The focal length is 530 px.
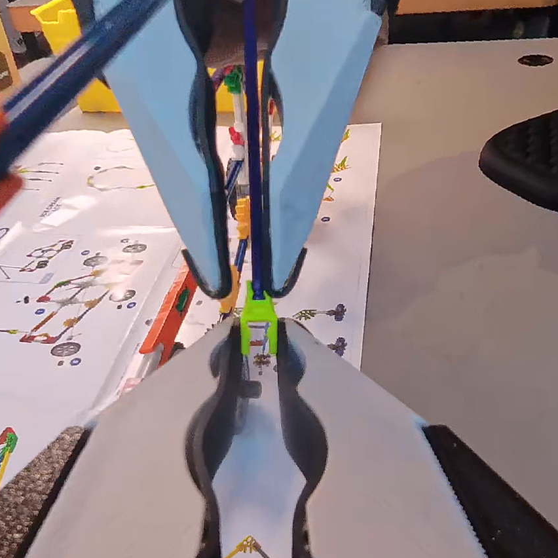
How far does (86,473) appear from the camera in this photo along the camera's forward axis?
81mm

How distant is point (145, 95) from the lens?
0.13m

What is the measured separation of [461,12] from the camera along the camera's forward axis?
72.7cm

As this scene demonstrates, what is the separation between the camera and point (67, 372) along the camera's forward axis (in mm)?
306

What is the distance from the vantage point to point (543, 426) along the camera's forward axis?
0.25 m

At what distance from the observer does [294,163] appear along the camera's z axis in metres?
0.13

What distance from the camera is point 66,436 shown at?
0.09 meters

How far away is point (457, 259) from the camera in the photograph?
363 millimetres
